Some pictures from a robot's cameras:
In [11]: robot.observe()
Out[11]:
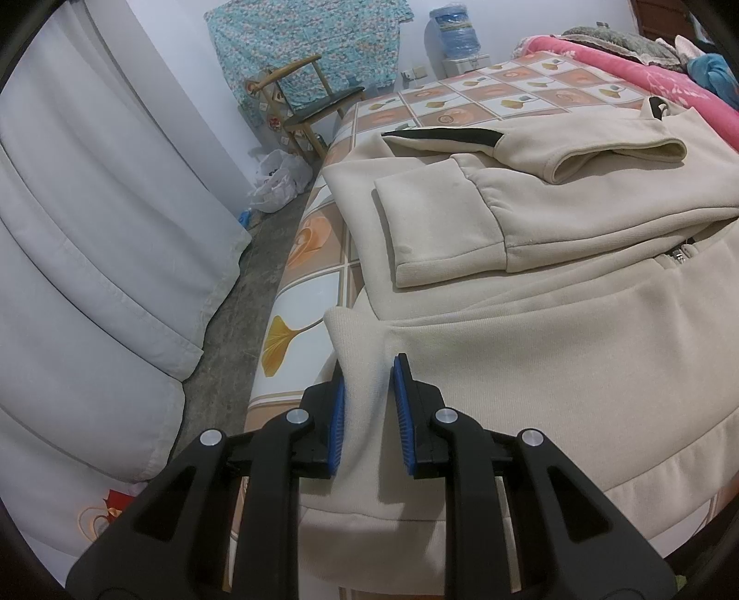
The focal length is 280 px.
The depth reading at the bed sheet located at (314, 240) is 0.243 metres.
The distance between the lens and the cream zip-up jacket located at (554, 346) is 0.104 metres.
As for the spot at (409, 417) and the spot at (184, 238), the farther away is the spot at (184, 238).
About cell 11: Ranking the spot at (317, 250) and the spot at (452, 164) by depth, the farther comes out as the spot at (317, 250).
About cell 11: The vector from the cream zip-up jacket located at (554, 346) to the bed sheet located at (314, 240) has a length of 0.203 metres.
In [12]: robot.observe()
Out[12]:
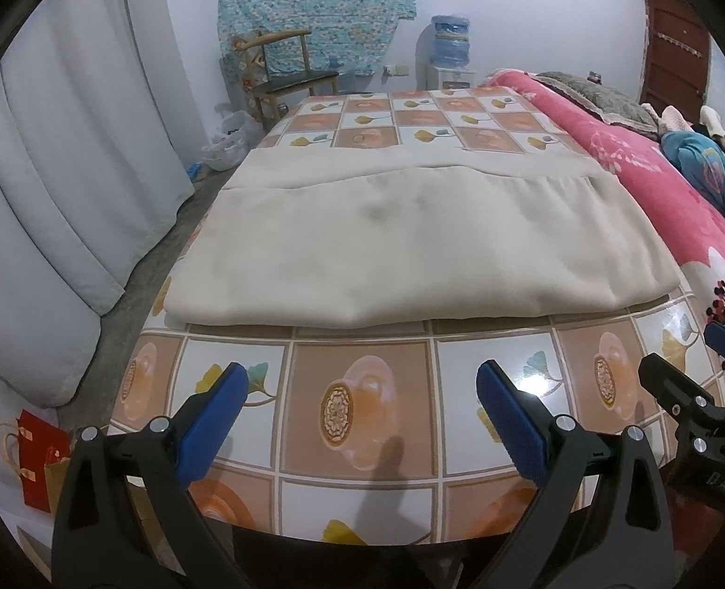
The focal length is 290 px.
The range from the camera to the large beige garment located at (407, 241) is 0.214 metres.
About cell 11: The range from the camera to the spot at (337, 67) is 1.456 metres.
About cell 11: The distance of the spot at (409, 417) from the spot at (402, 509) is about 0.050 metres.
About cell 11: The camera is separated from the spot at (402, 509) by 0.088 metres.
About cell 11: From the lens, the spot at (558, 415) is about 0.088 metres away.
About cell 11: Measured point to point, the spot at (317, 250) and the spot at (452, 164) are 0.130 metres apart.
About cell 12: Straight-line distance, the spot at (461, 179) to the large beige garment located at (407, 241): 0.084 metres.
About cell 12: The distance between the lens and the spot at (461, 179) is 0.232 metres.
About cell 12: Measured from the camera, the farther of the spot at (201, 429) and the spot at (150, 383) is the spot at (150, 383).
